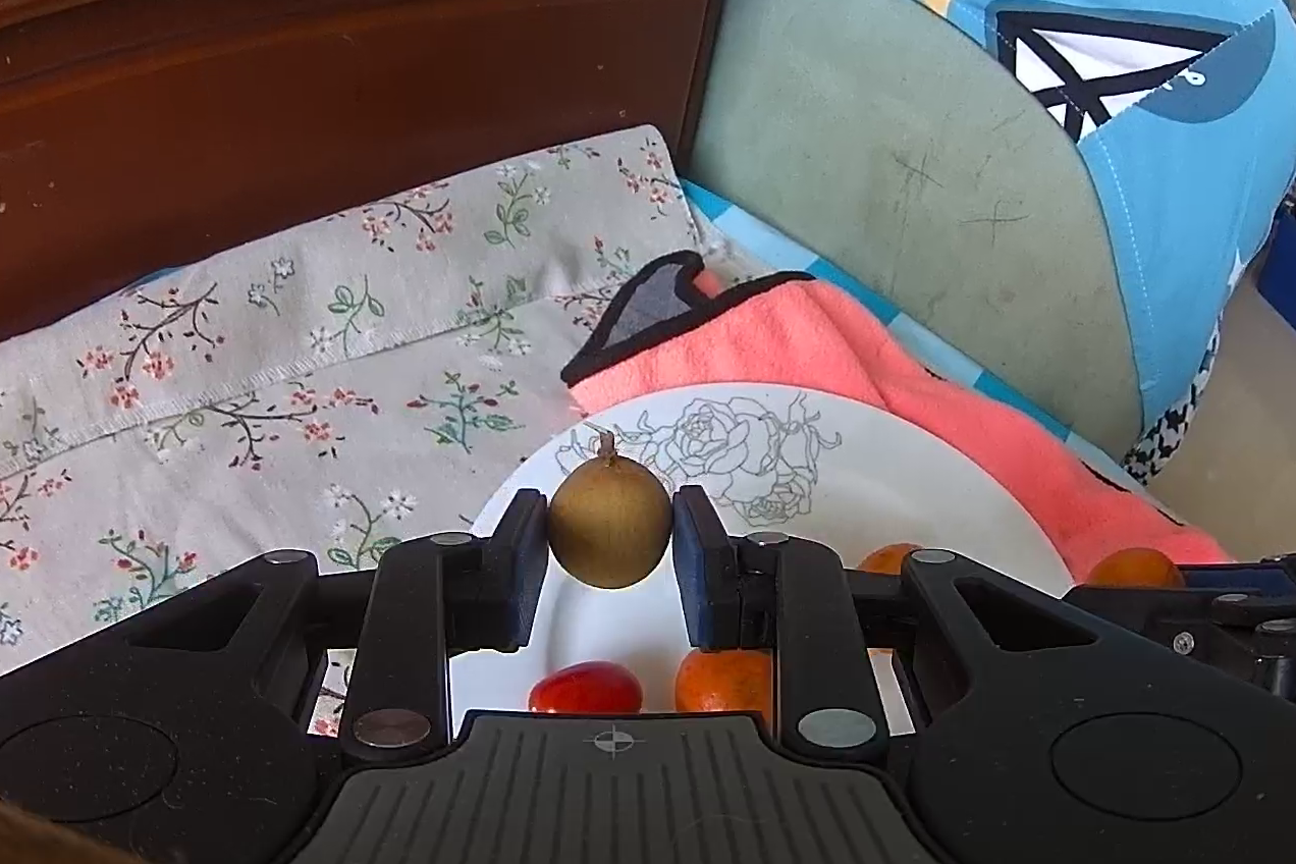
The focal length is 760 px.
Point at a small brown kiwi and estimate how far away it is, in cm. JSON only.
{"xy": [612, 508], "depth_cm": 14.4}
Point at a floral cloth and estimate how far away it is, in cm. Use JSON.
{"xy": [335, 384], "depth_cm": 27.7}
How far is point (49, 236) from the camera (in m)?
0.232
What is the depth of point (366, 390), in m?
0.276
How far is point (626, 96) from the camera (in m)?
0.398
